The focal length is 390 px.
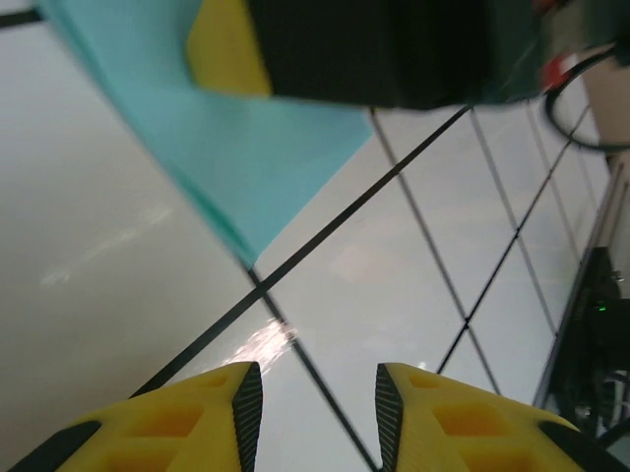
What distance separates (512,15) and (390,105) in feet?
0.105

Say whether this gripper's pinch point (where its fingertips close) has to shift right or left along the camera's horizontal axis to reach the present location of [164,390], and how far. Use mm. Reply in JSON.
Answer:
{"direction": "left", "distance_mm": 30}

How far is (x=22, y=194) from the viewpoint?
0.316 ft

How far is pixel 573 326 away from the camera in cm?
32.8

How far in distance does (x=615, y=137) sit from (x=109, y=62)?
0.635m

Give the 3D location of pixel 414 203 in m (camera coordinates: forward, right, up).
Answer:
(0.205, 0.054, 0.019)

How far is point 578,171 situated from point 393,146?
12.30 inches

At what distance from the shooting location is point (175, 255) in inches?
4.71

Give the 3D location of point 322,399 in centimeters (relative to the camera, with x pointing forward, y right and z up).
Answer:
(15.1, 0.4, -6.3)

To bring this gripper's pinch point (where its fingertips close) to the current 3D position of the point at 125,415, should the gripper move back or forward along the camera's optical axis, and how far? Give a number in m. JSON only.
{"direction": "back", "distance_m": 0.029}

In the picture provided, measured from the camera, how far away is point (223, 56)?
0.108m

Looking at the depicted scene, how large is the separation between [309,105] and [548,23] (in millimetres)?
101

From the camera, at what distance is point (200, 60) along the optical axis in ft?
0.392

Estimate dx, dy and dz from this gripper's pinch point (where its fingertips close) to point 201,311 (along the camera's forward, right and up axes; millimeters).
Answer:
(29, -37, 11)

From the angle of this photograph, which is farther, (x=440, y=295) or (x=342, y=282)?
(x=440, y=295)

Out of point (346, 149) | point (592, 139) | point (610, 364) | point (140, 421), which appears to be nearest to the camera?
point (140, 421)

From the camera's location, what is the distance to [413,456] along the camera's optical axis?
0.062m

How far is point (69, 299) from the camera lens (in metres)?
0.100

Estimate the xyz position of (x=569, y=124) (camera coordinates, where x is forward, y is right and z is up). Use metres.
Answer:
(0.397, 0.264, 0.118)

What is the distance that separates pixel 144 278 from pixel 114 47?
69 mm

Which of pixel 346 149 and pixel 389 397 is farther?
pixel 346 149

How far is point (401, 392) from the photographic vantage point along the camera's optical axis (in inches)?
2.86

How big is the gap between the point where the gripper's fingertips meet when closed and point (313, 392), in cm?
6.0

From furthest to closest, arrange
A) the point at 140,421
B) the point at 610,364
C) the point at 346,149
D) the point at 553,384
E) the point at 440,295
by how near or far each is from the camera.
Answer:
the point at 610,364, the point at 553,384, the point at 440,295, the point at 346,149, the point at 140,421

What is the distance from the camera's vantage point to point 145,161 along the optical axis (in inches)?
4.59

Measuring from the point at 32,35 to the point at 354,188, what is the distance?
123 mm

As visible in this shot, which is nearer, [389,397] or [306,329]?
[389,397]
